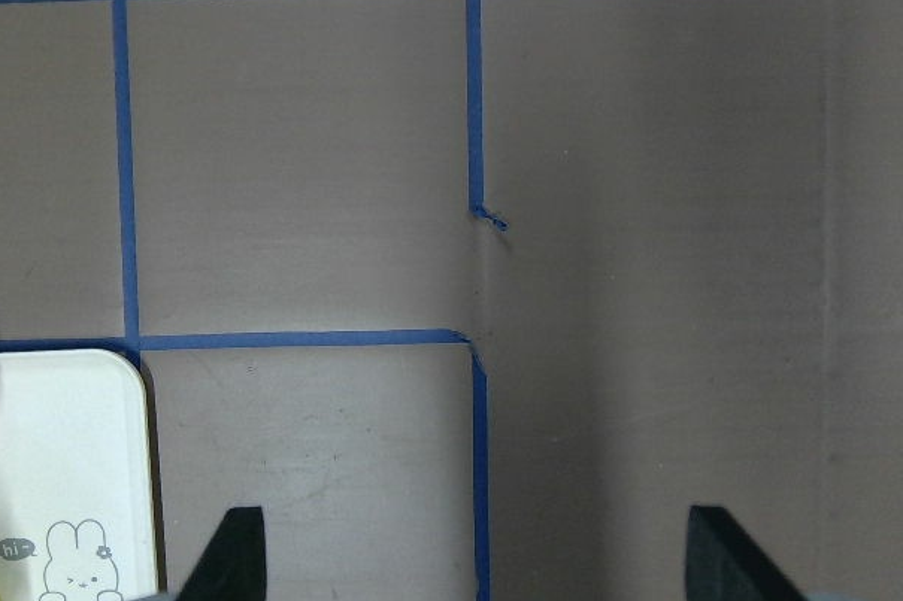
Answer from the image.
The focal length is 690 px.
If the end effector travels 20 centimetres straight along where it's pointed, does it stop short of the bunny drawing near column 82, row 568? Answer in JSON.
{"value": true}
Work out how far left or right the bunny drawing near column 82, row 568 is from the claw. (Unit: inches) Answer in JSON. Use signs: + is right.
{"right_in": -10.2}
